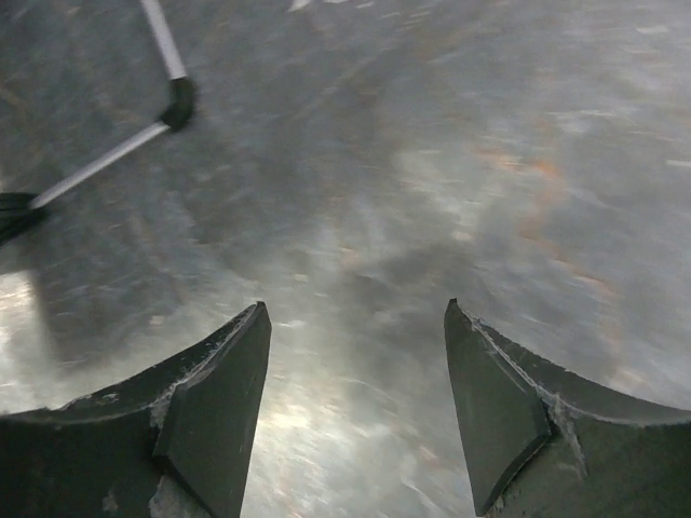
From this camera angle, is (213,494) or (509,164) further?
(509,164)

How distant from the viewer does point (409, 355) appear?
0.184 metres

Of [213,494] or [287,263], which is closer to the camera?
[213,494]

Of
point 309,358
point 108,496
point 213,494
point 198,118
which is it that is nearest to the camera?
point 108,496

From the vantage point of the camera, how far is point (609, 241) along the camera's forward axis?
0.542 ft

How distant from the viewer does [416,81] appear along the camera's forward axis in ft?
0.622

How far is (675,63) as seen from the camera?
16.2 cm

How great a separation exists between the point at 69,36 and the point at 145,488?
0.848 feet

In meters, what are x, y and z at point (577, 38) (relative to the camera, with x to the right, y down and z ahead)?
(0.088, -0.083, 0.173)

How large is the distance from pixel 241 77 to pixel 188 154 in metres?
0.043

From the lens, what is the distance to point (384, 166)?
191 millimetres

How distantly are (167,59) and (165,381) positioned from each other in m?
0.191

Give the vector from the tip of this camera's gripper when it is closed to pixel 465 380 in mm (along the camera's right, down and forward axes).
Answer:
(27, 13, -33)

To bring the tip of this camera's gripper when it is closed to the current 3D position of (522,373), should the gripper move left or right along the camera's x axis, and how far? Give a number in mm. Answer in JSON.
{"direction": "right", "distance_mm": 30}

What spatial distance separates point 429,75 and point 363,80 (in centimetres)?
2.8

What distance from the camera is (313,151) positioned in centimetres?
20.1

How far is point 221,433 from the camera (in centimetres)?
10.0

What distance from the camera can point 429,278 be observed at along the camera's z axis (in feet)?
0.602

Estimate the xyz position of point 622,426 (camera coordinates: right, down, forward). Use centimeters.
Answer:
(2.8, 1.7, 4.5)

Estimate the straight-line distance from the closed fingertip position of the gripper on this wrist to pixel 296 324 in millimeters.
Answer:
56

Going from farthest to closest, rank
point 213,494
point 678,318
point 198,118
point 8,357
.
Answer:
point 8,357 → point 198,118 → point 678,318 → point 213,494

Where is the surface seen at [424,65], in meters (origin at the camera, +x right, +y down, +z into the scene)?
(0.032, -0.079, 0.189)

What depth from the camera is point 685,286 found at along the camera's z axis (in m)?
0.157

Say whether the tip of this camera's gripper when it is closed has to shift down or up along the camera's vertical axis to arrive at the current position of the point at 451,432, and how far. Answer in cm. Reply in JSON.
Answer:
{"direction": "down", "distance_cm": 4.9}

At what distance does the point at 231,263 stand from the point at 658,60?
185mm

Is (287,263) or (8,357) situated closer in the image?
(287,263)

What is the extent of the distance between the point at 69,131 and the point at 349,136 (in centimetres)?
14.9
